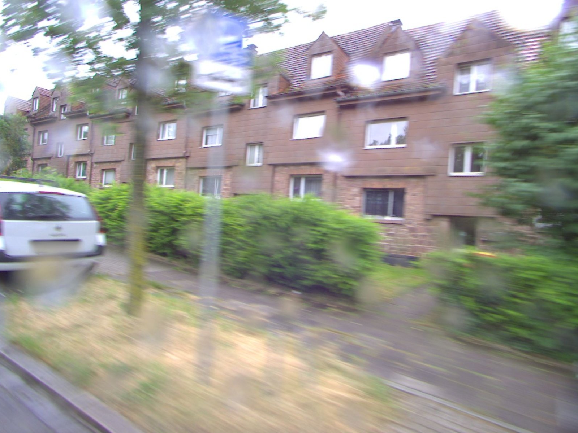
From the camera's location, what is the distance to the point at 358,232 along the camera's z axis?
6.07 metres

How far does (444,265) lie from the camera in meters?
5.09

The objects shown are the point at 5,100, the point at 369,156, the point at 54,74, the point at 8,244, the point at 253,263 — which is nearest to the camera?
the point at 54,74

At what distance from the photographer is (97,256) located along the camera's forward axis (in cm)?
584

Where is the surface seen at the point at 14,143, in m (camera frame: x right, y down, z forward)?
(-16.75, -4.27, 22.89)

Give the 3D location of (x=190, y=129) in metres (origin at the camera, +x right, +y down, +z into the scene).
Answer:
(-5.38, -4.61, 20.15)

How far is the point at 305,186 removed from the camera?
53.8 feet

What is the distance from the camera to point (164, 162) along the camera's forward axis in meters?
21.5

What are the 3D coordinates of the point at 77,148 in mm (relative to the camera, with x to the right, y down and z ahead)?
(-15396, -4767, 27051)

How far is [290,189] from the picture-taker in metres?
16.4

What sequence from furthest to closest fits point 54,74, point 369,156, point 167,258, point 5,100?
point 5,100, point 369,156, point 167,258, point 54,74

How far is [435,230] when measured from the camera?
1255 centimetres

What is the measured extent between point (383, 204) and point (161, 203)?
28.4ft

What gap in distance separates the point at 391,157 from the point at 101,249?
10.6 meters

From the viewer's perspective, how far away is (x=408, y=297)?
7518 millimetres

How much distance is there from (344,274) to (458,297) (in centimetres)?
183

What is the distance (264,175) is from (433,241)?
321 inches

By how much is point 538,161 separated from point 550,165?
169mm

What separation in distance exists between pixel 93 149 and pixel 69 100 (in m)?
24.2

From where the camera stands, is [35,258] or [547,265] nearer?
[547,265]

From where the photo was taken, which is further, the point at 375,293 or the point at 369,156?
the point at 369,156

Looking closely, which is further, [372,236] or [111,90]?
[372,236]

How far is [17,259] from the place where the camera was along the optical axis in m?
5.09
